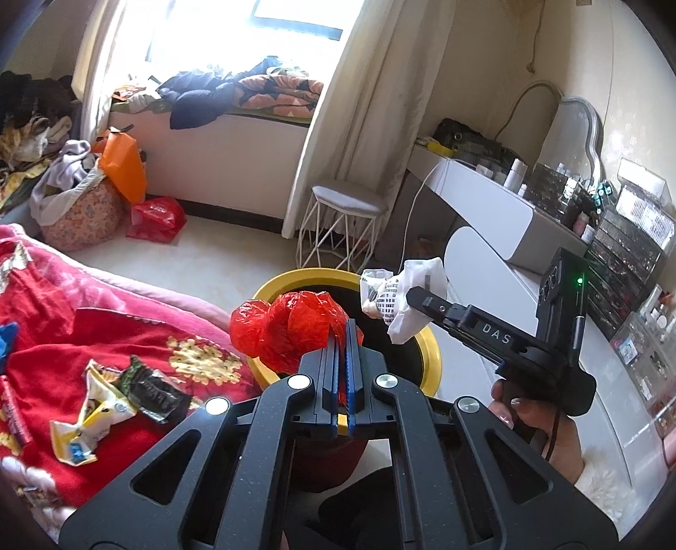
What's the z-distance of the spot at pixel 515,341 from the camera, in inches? Roughly 5.1 inches
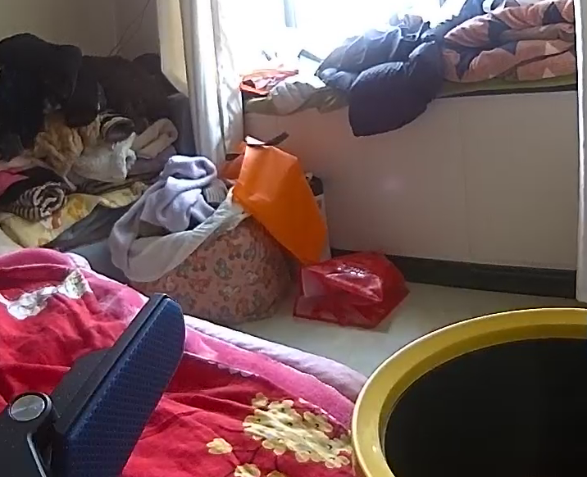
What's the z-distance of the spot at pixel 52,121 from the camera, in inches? Roughly 68.1 inches
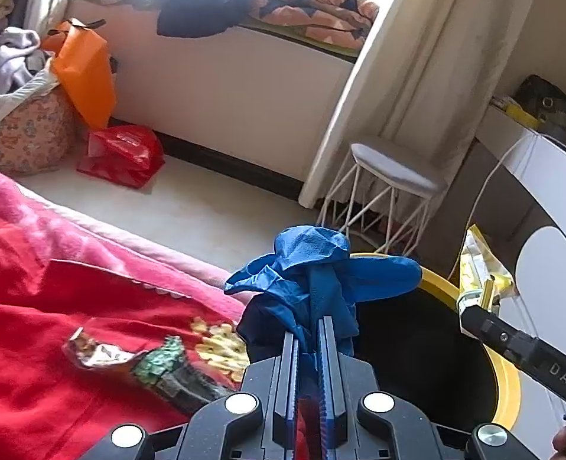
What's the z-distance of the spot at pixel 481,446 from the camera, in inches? Roughly 2.2 inches
